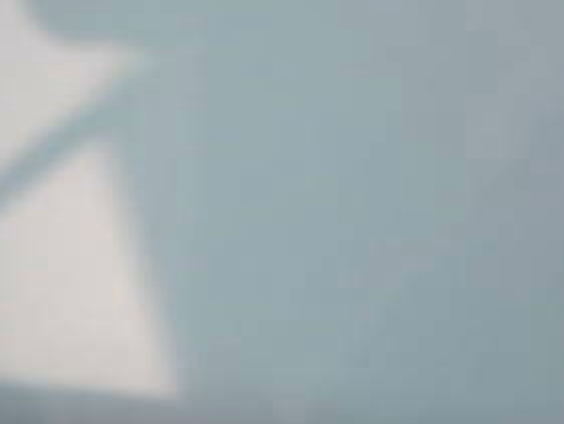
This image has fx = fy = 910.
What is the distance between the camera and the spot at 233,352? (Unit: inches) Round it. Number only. 4
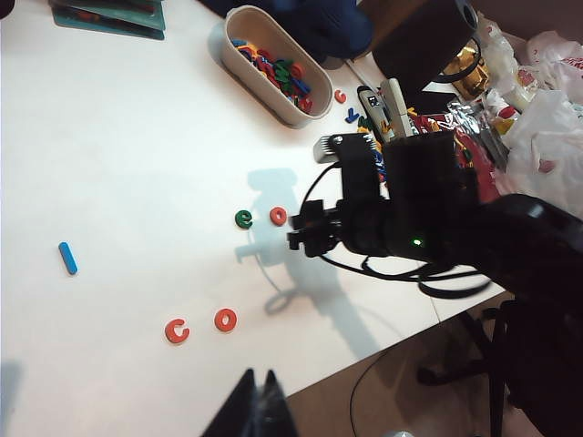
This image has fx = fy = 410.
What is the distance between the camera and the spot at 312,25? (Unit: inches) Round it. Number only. 25
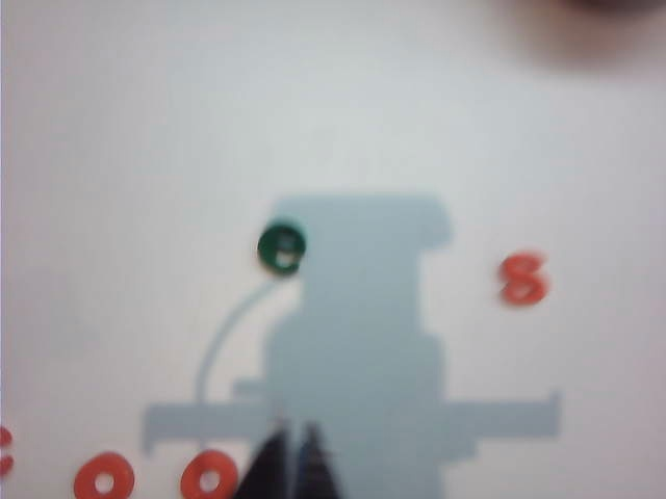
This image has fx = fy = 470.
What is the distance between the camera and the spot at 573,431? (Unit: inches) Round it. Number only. 9
